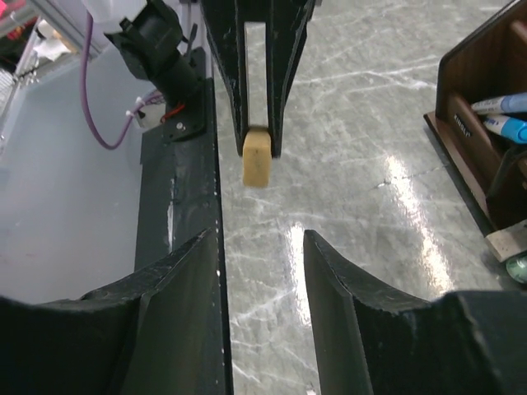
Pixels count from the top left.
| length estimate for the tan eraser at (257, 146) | 3.1 centimeters |
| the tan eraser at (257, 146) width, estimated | 1.3 centimeters |
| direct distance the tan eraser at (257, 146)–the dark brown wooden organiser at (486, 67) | 24.4 centimeters |
